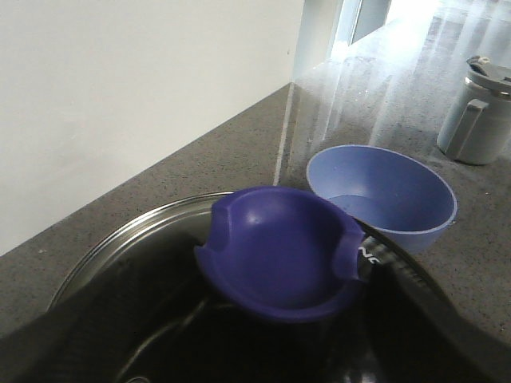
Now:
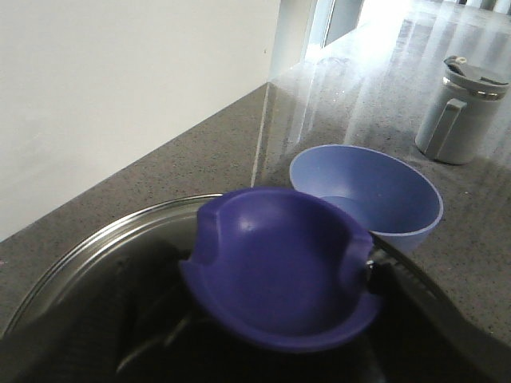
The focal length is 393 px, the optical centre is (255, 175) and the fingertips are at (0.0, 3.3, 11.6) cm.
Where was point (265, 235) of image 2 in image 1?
[270, 228]
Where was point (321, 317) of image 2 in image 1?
[312, 295]
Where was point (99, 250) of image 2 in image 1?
[127, 240]
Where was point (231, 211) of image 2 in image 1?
[241, 206]
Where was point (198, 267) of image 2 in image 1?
[211, 253]
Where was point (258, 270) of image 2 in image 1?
[262, 258]
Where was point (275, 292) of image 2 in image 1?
[276, 276]
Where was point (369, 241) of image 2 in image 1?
[360, 234]
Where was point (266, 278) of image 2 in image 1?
[269, 264]
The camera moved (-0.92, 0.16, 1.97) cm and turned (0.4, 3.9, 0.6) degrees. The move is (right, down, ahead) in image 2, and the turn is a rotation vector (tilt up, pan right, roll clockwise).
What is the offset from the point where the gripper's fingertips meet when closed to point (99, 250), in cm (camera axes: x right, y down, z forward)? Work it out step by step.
Same point in image 1: (127, 240)
Lens distortion: small
With the camera's turn undone = (127, 240) rotated by (-0.4, -3.9, -0.6) degrees = (97, 246)
Disparity in y = 246 − 250 = -4 px, too small to triangulate
Depth by eye ≈ 16.5 cm
Right of the camera = (x − centre x) × depth ÷ focal length = (99 − 255) × 16.5 ÷ 393 = -6.5 cm
Down from the camera = (y − centre y) × depth ÷ focal length = (250 − 175) × 16.5 ÷ 393 = 3.1 cm
From the fingertips = (right, down, depth) − fingertips = (-6.5, 3.1, 16.5) − (0.0, 3.3, 11.6) = (-6.5, -0.2, 4.9) cm
Would the fingertips close on that exact spot? no
